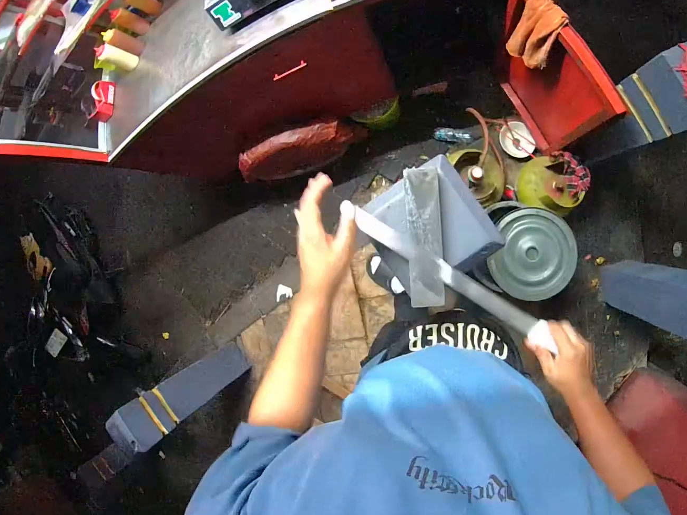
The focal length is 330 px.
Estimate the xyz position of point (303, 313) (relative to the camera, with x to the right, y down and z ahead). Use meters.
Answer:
(-0.056, 0.076, 0.439)

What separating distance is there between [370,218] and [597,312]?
130.7 centimetres

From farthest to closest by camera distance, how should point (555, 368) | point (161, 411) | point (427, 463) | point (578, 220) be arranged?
point (578, 220)
point (161, 411)
point (555, 368)
point (427, 463)

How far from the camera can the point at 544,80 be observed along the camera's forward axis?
2.493 feet

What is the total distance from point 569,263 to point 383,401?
84.7 centimetres

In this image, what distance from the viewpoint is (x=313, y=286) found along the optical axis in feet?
1.450

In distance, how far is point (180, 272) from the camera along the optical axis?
1.984 meters

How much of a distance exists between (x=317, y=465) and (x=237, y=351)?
151.3cm

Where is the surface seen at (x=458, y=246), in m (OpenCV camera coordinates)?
(0.166, -0.016, 0.448)

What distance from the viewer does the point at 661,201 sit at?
1.133 m

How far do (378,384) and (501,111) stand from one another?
1416mm

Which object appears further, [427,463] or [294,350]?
[294,350]

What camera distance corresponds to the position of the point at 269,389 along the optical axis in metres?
0.424

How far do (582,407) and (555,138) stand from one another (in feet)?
3.046

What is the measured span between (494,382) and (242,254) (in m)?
1.670

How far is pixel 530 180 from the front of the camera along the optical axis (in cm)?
101.6

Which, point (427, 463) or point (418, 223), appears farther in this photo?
point (418, 223)

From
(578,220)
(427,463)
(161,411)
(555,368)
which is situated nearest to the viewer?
(427,463)

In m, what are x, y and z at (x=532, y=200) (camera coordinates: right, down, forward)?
(0.679, -0.219, 1.024)

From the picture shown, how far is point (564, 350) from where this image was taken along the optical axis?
1.294 ft

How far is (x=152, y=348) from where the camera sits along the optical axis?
211.3 centimetres

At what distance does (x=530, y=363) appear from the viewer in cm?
51.9
